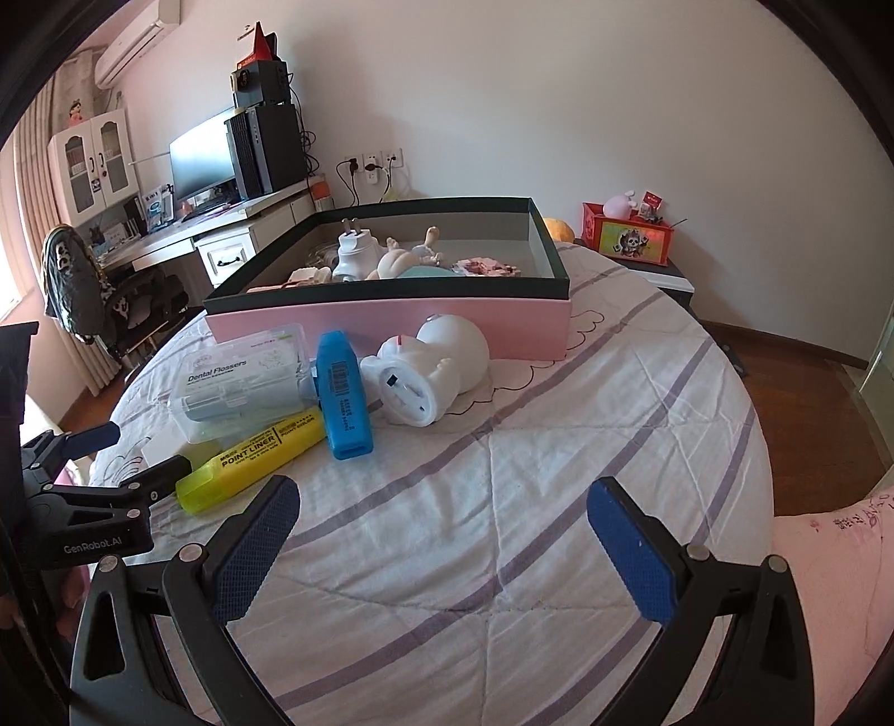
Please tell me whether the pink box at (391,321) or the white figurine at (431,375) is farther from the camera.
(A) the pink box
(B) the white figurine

(A)

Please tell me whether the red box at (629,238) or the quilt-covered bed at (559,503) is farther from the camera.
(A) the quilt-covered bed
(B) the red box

(B)

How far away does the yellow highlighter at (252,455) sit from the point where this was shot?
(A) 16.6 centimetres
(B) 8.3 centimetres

(A)

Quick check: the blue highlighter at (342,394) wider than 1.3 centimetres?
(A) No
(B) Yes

(B)

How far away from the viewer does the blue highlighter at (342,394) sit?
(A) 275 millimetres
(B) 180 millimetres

(B)

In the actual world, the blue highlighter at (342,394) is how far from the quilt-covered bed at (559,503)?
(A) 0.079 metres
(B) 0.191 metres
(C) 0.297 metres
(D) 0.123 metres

(D)

